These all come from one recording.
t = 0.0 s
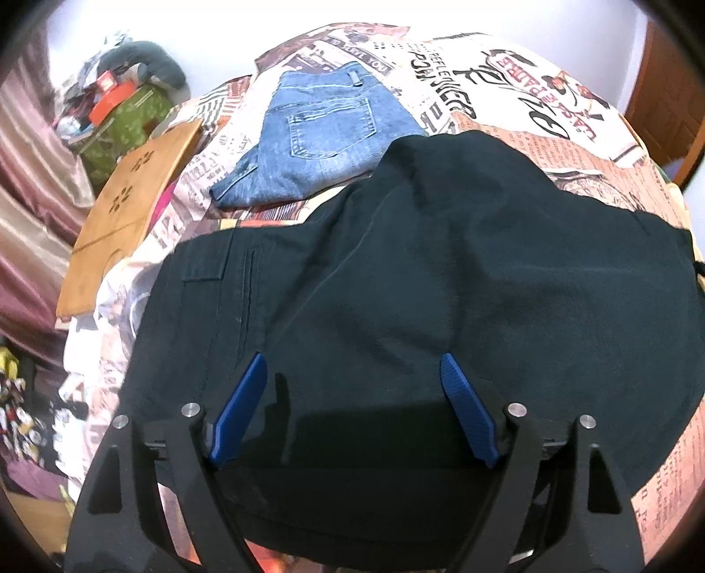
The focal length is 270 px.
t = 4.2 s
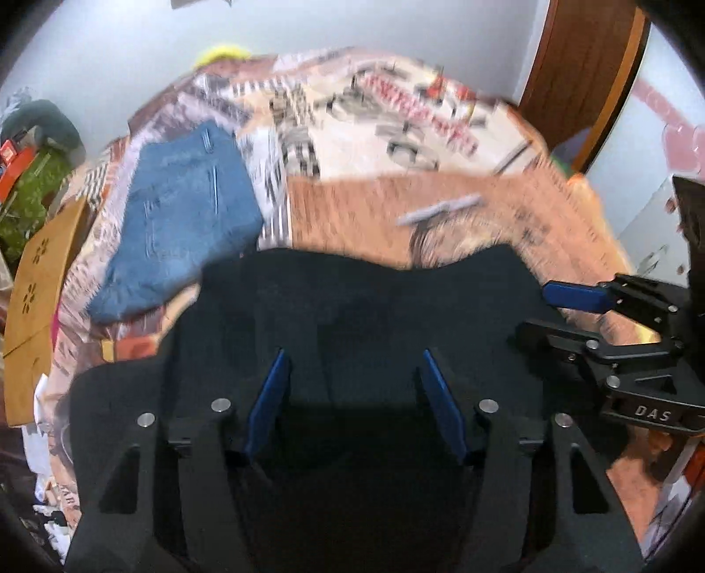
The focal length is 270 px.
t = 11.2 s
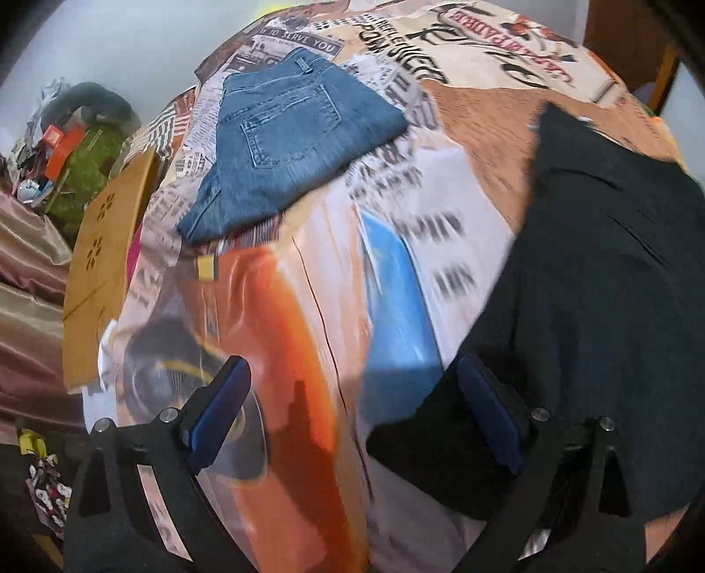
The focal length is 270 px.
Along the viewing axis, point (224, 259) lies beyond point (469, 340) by 106 millimetres.
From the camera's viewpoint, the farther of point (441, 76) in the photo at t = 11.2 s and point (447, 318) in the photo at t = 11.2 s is point (441, 76) in the photo at t = 11.2 s.
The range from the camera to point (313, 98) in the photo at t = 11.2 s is 274 millimetres.
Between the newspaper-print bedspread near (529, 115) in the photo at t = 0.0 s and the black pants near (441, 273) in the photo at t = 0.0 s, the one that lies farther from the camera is the newspaper-print bedspread.
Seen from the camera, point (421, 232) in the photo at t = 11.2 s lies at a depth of 152 millimetres.
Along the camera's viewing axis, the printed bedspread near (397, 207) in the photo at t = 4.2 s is 266 millimetres out.
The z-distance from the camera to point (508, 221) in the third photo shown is 141 millimetres.
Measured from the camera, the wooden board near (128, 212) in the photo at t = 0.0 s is 377 millimetres away.
